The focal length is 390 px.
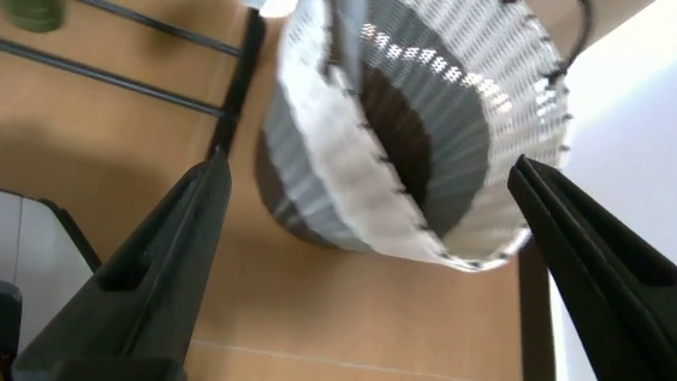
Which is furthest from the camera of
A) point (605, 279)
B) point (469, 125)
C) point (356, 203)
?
point (469, 125)

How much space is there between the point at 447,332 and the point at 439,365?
0.07 metres

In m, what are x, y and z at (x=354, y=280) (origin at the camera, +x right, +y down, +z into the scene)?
(0.032, 0.181, 0.790)

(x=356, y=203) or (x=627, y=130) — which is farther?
(x=627, y=130)

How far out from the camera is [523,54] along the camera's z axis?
1.731 ft

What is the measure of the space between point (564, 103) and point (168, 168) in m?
0.65

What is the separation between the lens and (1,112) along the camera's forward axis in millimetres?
640

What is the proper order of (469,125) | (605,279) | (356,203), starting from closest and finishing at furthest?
(605,279), (356,203), (469,125)

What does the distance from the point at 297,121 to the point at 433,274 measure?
540mm

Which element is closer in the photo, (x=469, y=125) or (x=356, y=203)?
(x=356, y=203)

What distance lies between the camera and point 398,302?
0.81 metres

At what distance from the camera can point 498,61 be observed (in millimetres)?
568

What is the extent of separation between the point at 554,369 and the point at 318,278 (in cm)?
53.0

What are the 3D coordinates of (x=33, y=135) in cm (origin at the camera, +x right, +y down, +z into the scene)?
(-51.3, -9.3, 65.3)

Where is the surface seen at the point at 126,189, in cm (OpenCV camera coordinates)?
(-37.8, -0.3, 69.9)

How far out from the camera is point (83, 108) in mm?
694

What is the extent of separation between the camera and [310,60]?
15.80 inches

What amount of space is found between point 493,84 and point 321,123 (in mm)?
314

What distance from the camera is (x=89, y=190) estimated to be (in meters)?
0.68

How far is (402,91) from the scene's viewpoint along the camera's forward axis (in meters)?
0.77

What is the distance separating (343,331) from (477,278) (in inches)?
13.92

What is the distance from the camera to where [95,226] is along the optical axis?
0.67 metres

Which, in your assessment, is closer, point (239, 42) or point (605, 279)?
point (605, 279)
